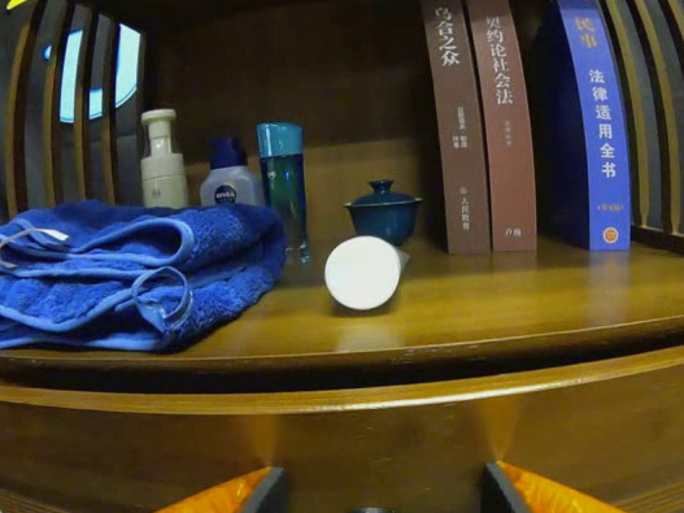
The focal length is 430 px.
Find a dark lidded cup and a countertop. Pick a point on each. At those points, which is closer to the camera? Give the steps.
Dark lidded cup: pixel (384, 212), depth ≈ 37.6 cm
Countertop: pixel (579, 305), depth ≈ 18.9 cm
Comparison: 18.9 < 37.6
Closer to the camera: countertop
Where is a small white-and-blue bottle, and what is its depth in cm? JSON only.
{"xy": [227, 175], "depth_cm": 37.0}
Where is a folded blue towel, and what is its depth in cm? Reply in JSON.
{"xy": [125, 273], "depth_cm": 17.1}
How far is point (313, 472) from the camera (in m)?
0.130
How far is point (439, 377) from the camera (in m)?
0.159
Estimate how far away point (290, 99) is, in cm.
44.6
